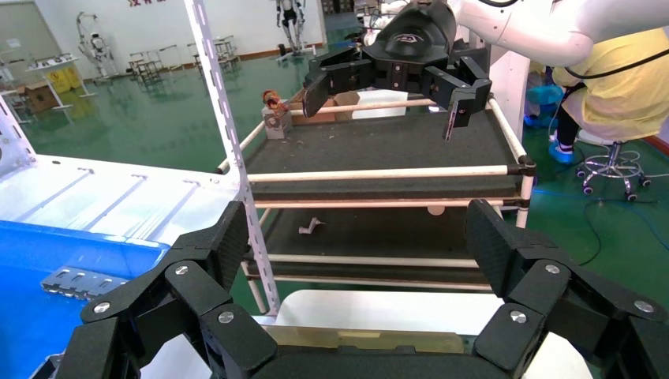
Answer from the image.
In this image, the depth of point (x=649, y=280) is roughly 169.3 cm.
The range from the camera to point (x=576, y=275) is 10.4 cm.
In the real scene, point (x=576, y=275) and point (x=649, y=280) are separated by 221.5 cm, point to point.
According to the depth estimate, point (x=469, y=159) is 121.1 cm from the camera.
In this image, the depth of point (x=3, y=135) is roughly 65.2 cm.
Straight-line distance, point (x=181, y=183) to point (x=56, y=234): 25.3 cm.
